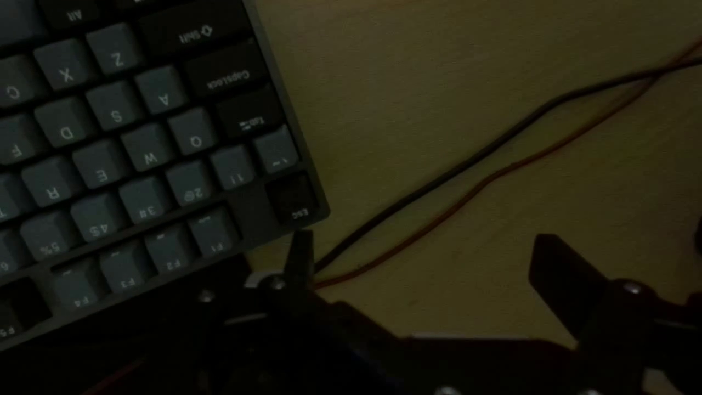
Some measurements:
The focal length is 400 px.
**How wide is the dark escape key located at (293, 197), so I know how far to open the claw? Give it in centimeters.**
~2.0 centimeters

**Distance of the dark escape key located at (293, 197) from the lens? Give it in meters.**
~0.187 meters

